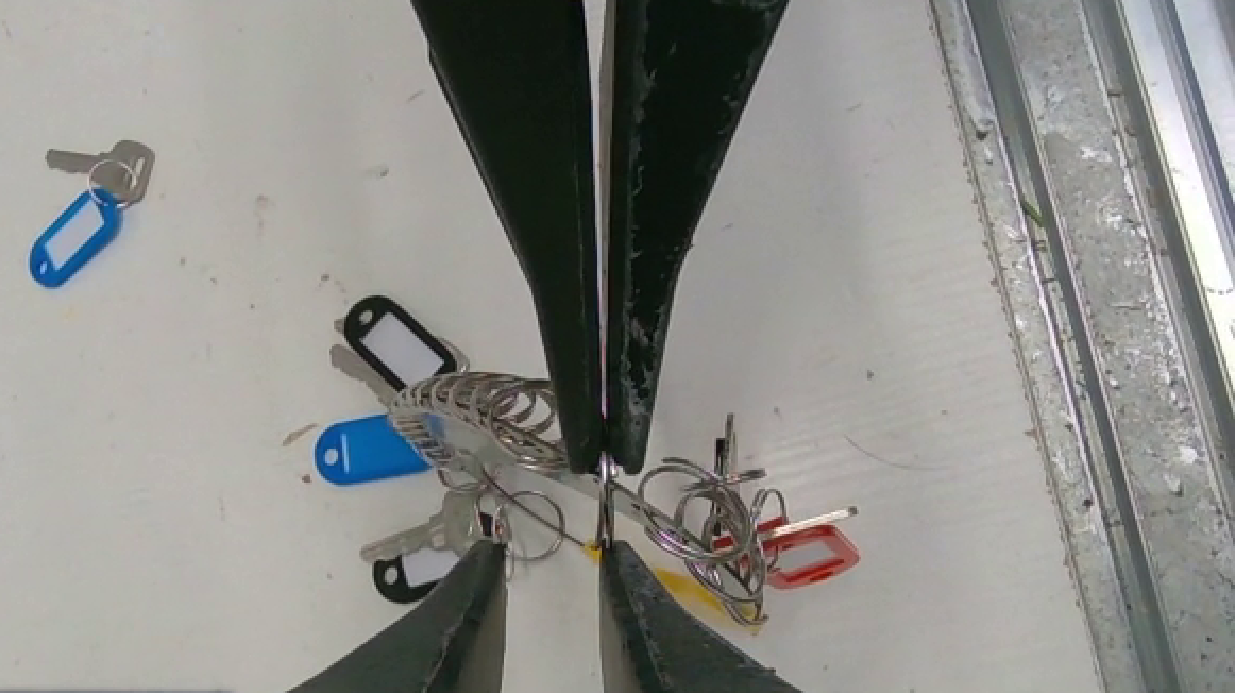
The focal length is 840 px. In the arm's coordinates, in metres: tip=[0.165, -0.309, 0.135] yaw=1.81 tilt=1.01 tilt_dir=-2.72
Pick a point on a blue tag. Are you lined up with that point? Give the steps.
Blue tag: pixel (90, 224)
Spot straight below the gripper: (663, 554)
Error right in the image: about -0.225 m
Error up in the image: about 0.128 m
Image right, in the arm's axes = (cos(yaw), sin(yaw)) = (cos(1.81), sin(1.81)) = (-0.237, 0.972)
Image up, in the arm's axes = (-sin(yaw), cos(yaw)) = (-0.972, -0.237)
Move = error right * image right + error up * image up = -0.225 * (-0.237, 0.972) + 0.128 * (-0.972, -0.237) = (-0.071, -0.249) m
New position = tip + move = (0.165, -0.309) + (-0.071, -0.249) = (0.094, -0.558) m
Length of the move = sqrt((-0.071)^2 + (-0.249)^2) = 0.259 m
Lined up (within 0.02 m)? 0.259 >= 0.02, so no
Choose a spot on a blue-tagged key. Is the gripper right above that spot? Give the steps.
Blue-tagged key: pixel (364, 449)
Spot straight below the gripper: (663, 554)
Error right in the image: about -0.102 m
Error up in the image: about 0.035 m
Image right, in the arm's axes = (cos(yaw), sin(yaw)) = (cos(1.81), sin(1.81)) = (-0.237, 0.972)
Image up, in the arm's axes = (-sin(yaw), cos(yaw)) = (-0.972, -0.237)
Move = error right * image right + error up * image up = -0.102 * (-0.237, 0.972) + 0.035 * (-0.972, -0.237) = (-0.010, -0.107) m
New position = tip + move = (0.165, -0.309) + (-0.010, -0.107) = (0.155, -0.416) m
Length of the move = sqrt((-0.010)^2 + (-0.107)^2) = 0.107 m
Lined up (within 0.02 m)? 0.107 >= 0.02, so no
